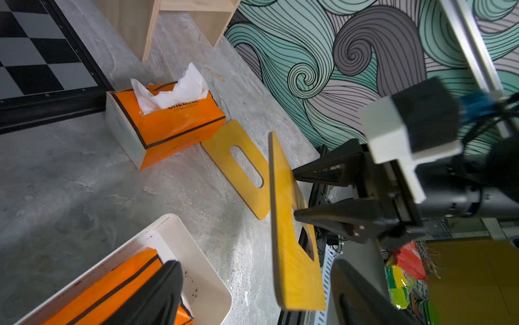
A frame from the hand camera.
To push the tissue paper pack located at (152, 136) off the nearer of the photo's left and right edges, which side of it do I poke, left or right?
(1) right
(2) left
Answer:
1
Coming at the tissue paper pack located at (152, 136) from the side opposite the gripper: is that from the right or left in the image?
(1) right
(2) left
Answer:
2
